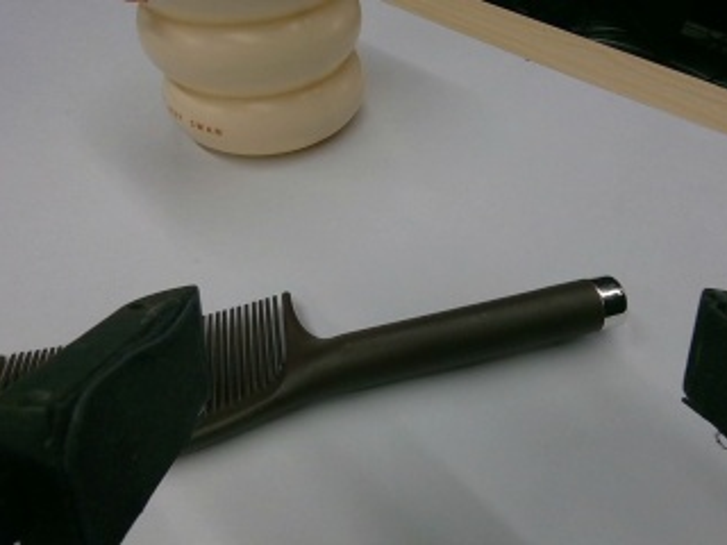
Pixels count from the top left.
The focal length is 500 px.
From the camera's viewpoint, the farther of the surface at (x=216, y=180) and the surface at (x=514, y=466) is the surface at (x=216, y=180).
The camera sees the surface at (x=369, y=521) at a depth of 5.5 in.
Looking through the camera, the surface at (x=466, y=423) is about 6.1 in away.
distance from the surface at (x=712, y=101) to the surface at (x=541, y=157) is roughly 6.2 in
In this photo, of the surface at (x=712, y=101) and the surface at (x=541, y=157), the one closer to the camera is the surface at (x=541, y=157).
Straight-line distance, the surface at (x=541, y=405) to the surface at (x=369, y=521): 2.6 in.
From the surface at (x=466, y=423) to the surface at (x=514, y=466) it is 0.7 in.
